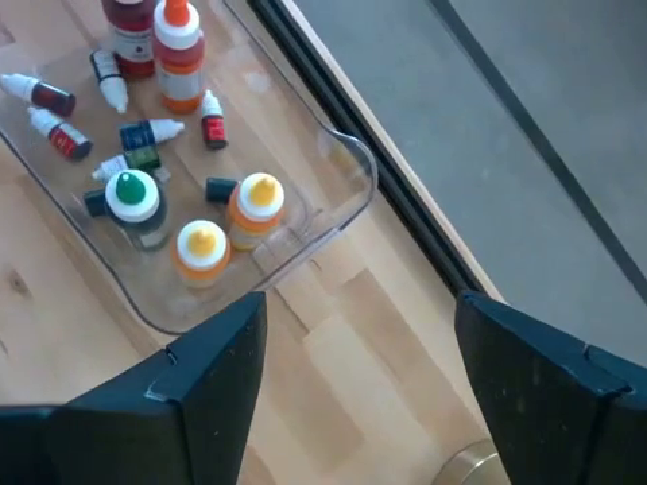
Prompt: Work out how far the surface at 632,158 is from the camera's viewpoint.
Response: Estimated at 1.731 m.

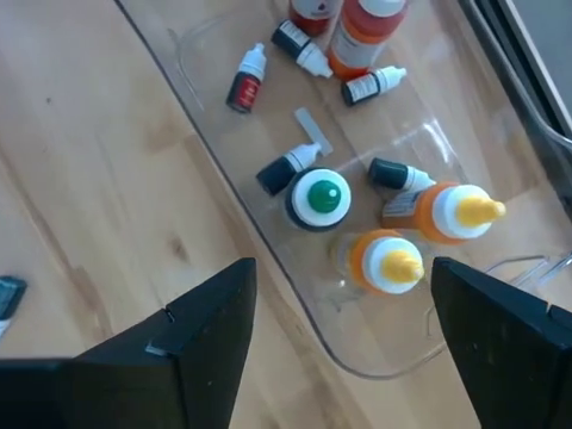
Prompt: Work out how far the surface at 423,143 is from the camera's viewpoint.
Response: Estimated at 0.287 m.

